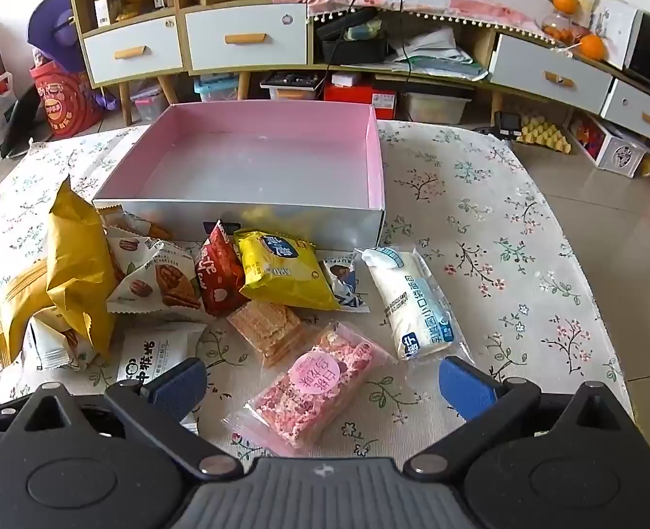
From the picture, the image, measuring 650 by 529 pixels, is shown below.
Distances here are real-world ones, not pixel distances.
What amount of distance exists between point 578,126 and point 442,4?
0.83 metres

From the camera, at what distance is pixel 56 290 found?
164mm

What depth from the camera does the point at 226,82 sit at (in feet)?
3.43

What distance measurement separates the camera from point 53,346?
0.18 m

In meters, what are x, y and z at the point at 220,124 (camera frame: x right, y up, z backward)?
(-0.129, 0.174, -0.409)

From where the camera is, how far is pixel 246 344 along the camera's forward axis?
0.768ft

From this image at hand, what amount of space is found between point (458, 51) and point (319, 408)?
112.5cm

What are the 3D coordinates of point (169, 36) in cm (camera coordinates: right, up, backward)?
(-47.3, 70.5, -86.3)

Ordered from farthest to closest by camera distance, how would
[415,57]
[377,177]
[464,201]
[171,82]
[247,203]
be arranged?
[171,82], [415,57], [464,201], [377,177], [247,203]

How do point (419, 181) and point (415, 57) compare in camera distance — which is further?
point (415, 57)

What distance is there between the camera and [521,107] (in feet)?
3.60

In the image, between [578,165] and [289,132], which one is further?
[578,165]

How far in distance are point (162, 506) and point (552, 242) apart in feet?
1.24

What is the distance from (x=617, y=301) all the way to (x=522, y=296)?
738mm

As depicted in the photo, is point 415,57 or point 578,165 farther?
point 578,165

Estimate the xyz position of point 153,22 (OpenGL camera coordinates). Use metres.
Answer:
(-0.520, 0.747, -0.820)

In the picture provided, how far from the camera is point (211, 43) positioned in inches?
35.14

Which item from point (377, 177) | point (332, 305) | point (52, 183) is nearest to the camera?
point (332, 305)

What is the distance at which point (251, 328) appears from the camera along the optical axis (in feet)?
0.72

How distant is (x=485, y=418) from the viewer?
0.226 feet

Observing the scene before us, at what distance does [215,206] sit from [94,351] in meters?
0.14

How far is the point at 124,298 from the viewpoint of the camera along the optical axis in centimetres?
19.2

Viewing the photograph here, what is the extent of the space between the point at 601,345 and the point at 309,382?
246mm
